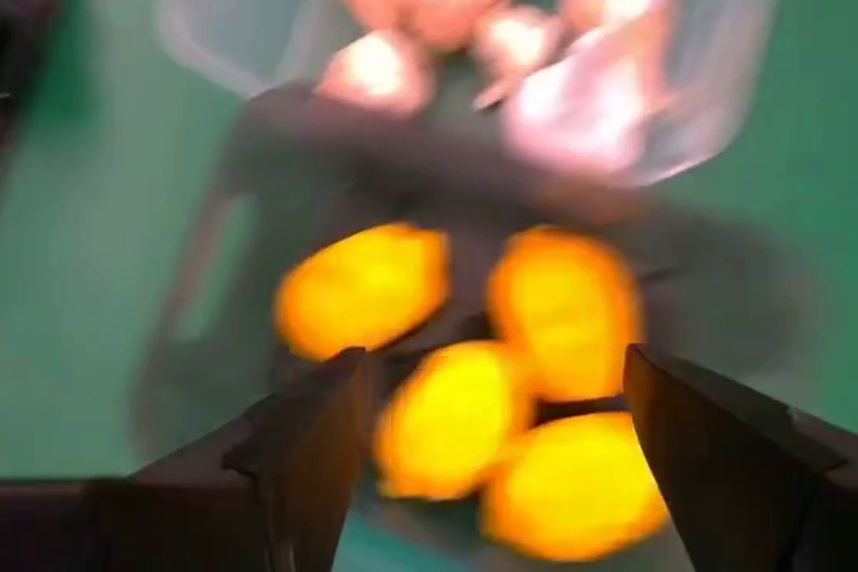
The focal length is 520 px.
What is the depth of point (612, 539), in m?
0.188
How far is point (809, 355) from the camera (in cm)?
23.4
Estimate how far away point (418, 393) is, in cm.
20.7
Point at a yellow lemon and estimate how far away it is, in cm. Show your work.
Location: (461, 407)
Edge pixels: (391, 495), (509, 353)
Size in pixels = sqrt((509 - 391)^2 + (495 - 353)^2) = 185 px
True size: about 7.6 cm
Depth = focal length * true size / size in pixels = 520 * 7.6 / 185 = 21.4 cm
